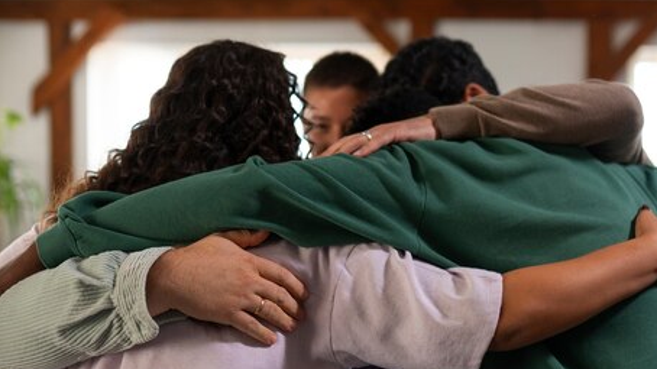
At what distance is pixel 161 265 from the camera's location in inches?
42.4

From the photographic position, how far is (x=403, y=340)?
1.02 metres

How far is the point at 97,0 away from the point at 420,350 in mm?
6302

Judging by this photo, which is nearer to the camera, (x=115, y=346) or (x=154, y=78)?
(x=115, y=346)

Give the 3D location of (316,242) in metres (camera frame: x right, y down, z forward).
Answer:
(-0.02, 0.07, 1.09)

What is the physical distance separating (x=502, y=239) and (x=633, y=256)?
0.17 metres

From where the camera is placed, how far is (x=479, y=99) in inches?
49.5

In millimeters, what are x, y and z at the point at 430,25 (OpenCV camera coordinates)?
(765, -1193, 6562)

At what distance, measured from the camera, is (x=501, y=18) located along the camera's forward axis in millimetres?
6548

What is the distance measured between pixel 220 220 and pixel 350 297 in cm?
19

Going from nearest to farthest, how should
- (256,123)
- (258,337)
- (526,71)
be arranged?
(258,337) < (256,123) < (526,71)

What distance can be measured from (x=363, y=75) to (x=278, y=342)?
4.29 ft

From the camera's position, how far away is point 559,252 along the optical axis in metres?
1.14

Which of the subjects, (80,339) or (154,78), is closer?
(80,339)

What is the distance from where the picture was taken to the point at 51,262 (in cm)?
118

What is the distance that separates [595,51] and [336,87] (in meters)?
4.79

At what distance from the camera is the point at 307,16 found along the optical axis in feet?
21.8

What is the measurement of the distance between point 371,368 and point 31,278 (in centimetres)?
74

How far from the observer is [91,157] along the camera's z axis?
701 cm

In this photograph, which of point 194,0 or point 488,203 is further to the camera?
point 194,0

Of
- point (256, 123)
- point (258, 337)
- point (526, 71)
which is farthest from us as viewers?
point (526, 71)

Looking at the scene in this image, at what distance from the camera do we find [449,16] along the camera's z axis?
6.56 meters

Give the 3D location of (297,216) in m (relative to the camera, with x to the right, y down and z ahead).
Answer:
(-0.04, 0.04, 1.08)
